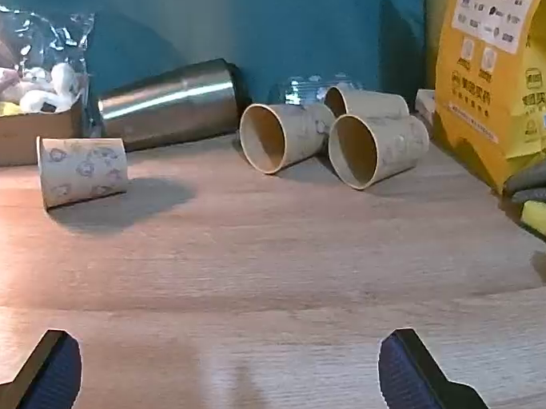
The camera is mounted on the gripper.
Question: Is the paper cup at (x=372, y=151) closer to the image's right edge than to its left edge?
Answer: Yes

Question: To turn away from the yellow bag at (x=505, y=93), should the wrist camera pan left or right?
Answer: Left

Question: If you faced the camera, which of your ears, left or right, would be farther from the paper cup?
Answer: Right

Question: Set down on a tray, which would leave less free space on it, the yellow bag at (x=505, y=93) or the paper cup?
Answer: The yellow bag

